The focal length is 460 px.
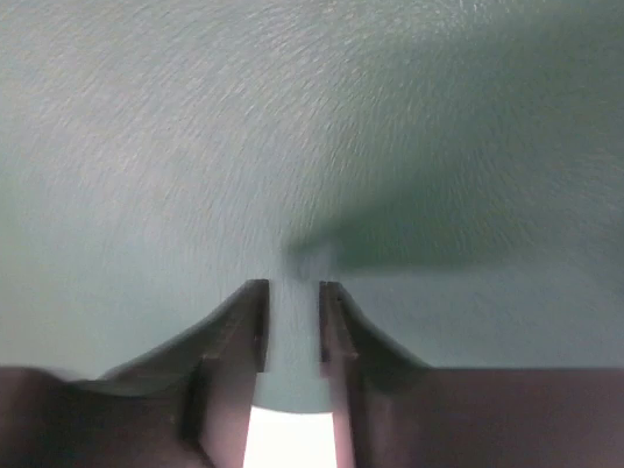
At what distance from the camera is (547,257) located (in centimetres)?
13.5

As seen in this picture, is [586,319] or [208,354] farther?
[586,319]

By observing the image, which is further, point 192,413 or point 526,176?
point 526,176

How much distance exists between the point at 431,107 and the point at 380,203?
0.106 feet

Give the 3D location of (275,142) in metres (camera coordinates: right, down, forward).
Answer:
(-0.011, -0.028, 0.141)

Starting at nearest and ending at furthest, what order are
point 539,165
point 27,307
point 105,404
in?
point 105,404 < point 539,165 < point 27,307

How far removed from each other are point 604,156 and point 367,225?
67 millimetres

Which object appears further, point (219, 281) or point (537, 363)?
point (219, 281)

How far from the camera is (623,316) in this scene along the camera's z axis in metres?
0.137

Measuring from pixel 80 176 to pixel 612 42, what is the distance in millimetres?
170

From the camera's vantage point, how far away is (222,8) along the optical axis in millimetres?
126

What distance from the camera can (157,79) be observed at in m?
0.142

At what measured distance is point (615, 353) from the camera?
14.4 cm

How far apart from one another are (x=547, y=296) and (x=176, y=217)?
5.00 inches

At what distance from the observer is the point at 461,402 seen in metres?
0.036

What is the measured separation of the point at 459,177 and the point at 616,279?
5.5 cm

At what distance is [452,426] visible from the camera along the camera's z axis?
38mm

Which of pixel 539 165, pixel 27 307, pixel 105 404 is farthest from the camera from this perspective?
pixel 27 307

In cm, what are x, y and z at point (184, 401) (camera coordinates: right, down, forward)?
(-2.1, 2.7, 7.4)

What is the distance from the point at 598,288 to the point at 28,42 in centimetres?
19.6

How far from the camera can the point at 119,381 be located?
7.1 cm

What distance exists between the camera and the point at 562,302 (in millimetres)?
140

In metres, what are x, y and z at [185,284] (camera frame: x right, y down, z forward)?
(-0.050, 0.020, 0.180)
